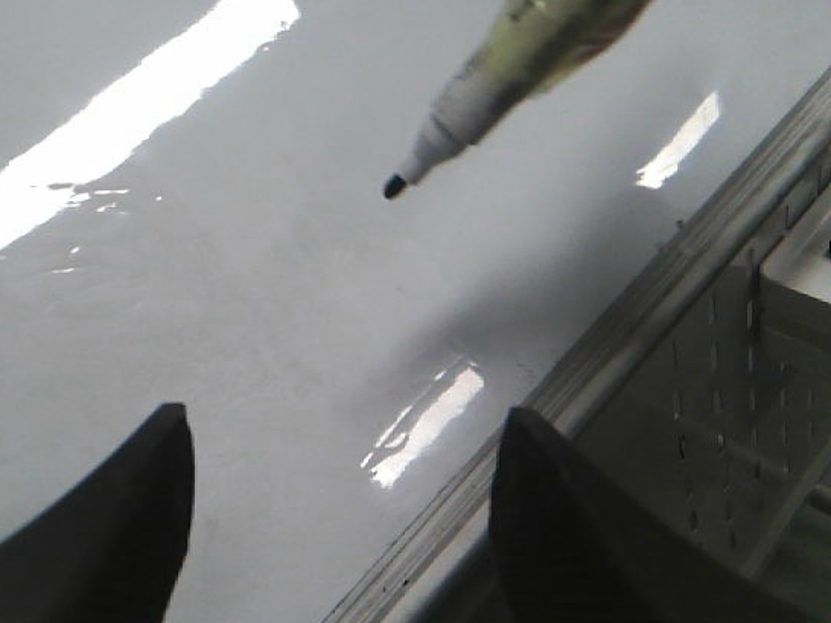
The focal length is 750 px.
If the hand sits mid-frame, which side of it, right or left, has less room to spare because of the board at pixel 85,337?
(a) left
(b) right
(a) left
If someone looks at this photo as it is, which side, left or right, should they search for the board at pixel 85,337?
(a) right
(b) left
(b) left
